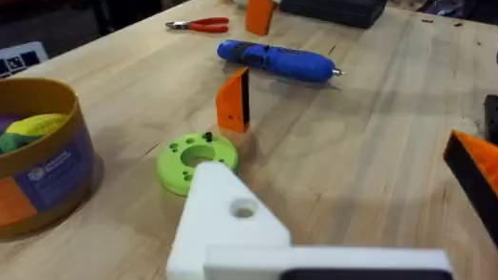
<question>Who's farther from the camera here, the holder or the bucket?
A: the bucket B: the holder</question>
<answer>B</answer>
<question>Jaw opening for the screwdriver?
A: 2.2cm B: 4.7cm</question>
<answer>B</answer>
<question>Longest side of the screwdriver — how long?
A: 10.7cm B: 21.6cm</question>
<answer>B</answer>
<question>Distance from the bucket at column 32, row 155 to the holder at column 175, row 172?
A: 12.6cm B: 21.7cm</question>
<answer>A</answer>
